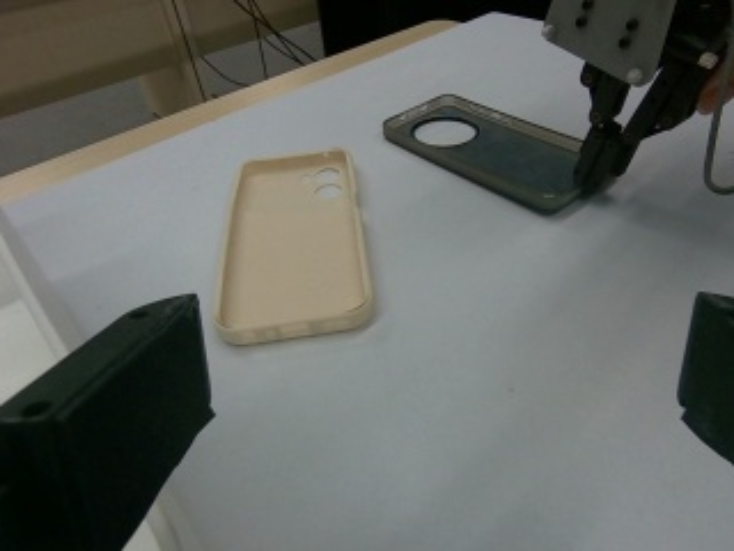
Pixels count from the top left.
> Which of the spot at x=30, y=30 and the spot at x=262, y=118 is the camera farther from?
spot at x=30, y=30
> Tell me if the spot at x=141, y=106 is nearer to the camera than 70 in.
No.
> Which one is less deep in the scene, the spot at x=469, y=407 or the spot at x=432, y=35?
spot at x=469, y=407
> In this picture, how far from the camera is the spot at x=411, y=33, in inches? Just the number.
25.6
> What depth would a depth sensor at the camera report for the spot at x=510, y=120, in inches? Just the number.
15.5
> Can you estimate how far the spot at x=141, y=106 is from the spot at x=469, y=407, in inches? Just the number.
94.0
